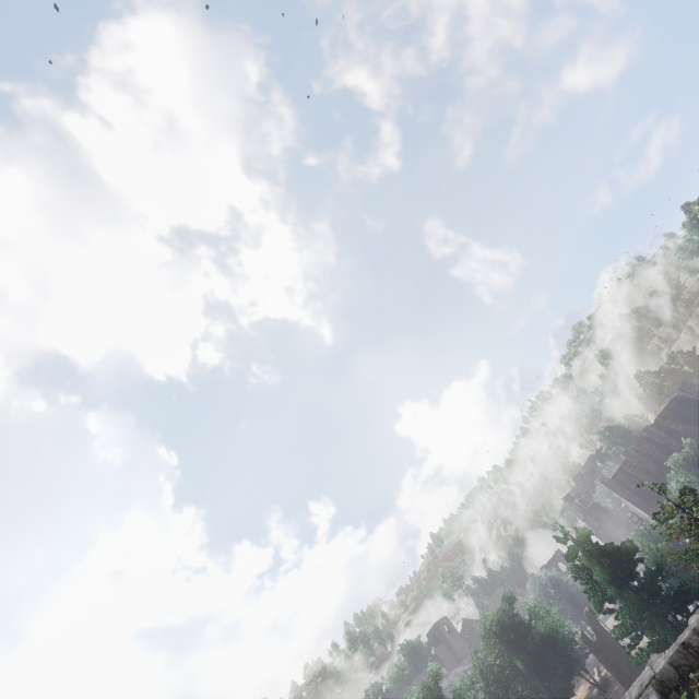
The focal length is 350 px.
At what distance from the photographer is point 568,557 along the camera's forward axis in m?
23.5

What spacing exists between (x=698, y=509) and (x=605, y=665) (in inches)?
1359

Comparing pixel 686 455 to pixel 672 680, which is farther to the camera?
pixel 686 455

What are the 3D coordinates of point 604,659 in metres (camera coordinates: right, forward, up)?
(25.95, 35.56, -31.51)

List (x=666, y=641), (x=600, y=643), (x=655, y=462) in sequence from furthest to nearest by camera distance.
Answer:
(x=655, y=462)
(x=600, y=643)
(x=666, y=641)

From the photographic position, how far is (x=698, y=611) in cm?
915

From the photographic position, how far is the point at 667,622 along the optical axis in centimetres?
1953

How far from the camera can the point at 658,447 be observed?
4841cm

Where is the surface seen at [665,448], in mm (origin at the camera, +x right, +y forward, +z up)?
(43368, 47938, -13557)

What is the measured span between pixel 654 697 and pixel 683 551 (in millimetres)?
10265

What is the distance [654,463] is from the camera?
47.9 meters

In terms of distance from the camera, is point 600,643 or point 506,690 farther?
point 600,643

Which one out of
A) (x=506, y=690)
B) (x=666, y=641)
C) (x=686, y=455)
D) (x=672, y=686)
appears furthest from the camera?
(x=686, y=455)

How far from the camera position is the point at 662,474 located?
4684 centimetres

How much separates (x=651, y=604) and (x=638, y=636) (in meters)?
2.15

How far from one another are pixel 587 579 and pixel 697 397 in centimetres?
4716

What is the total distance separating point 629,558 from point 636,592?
1803 millimetres

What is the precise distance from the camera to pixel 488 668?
110 ft

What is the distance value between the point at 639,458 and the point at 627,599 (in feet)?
125

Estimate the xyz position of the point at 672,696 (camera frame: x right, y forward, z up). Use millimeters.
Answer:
(7691, 8328, -8263)

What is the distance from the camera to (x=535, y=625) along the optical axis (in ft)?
111

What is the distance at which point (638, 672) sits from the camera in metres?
33.9

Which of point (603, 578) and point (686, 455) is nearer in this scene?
point (603, 578)
